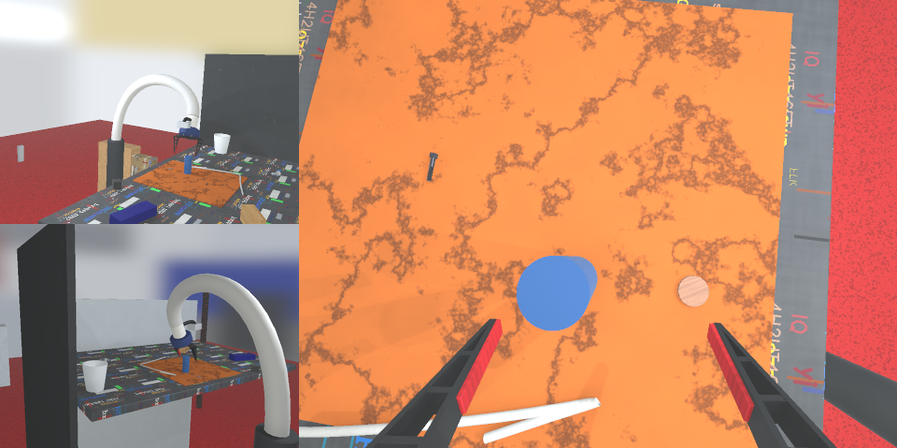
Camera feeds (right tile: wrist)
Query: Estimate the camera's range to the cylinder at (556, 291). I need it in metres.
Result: 0.108 metres.
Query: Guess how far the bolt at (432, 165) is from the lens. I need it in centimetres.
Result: 18.5 centimetres.
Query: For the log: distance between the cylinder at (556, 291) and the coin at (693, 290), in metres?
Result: 0.098 metres.
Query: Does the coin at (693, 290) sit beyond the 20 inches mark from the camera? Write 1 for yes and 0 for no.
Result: 0
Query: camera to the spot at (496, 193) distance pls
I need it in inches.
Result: 7.2 inches.
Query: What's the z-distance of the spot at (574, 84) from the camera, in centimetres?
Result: 19.1 centimetres.
